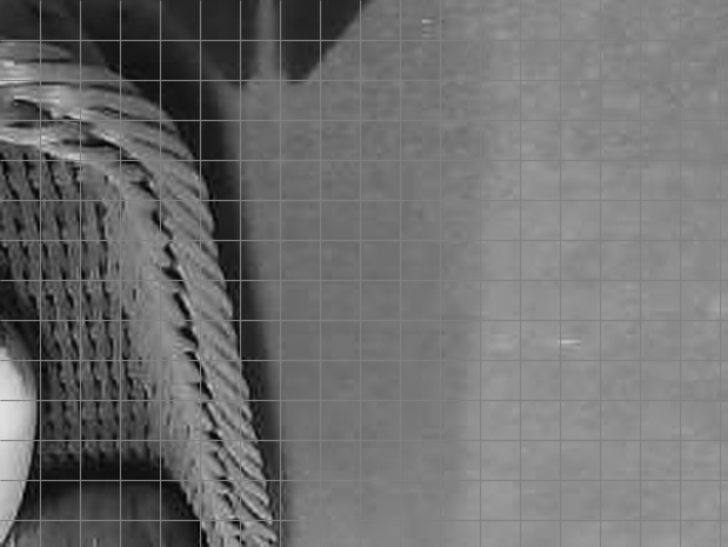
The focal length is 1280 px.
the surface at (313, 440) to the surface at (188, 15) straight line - 31.5 centimeters
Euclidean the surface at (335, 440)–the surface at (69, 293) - 11.8 centimeters
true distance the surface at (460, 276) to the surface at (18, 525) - 15.3 centimeters
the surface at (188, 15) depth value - 10.7 centimeters
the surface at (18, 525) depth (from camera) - 37.7 centimeters
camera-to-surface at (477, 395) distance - 39.1 centimeters
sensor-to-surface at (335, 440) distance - 41.3 centimeters
